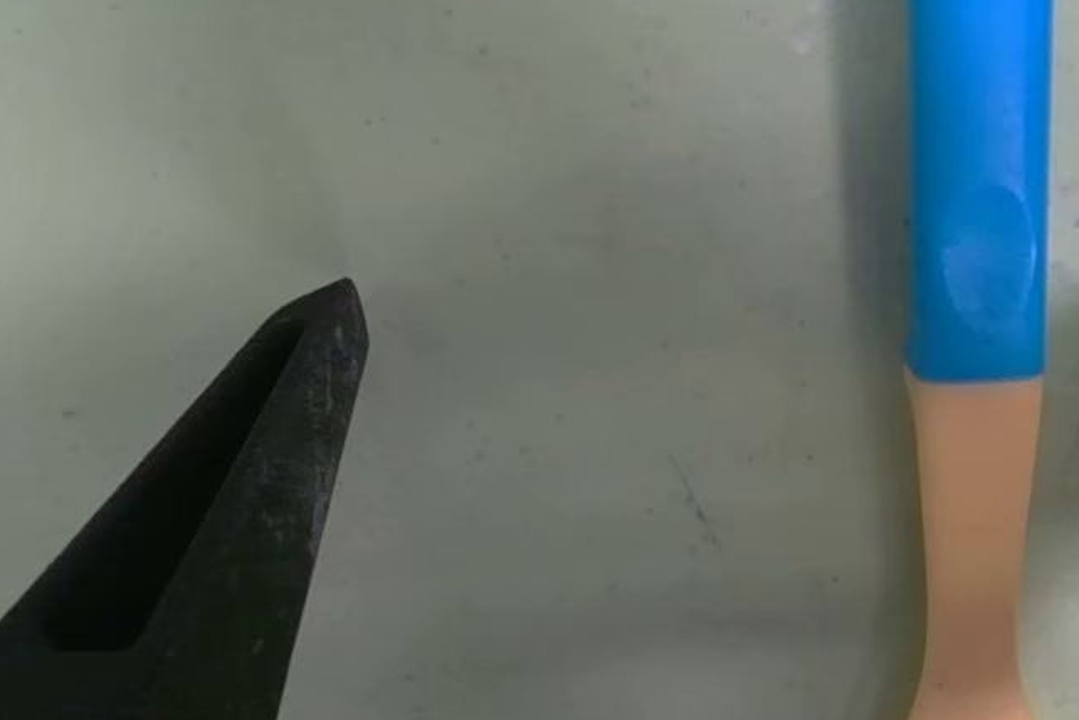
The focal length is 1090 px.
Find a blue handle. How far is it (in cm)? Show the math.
Position in the image: (997, 310)
Opposite edges: (912, 61), (1052, 61)
Size in the image = 1052 - 912 = 140 px
True size ≈ 1.4 cm
Depth = focal length × true size / size in the image = 1090 × 1.4 / 140 = 10.9 cm
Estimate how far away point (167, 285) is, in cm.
13.3
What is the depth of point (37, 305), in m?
0.135
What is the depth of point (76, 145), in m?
0.131
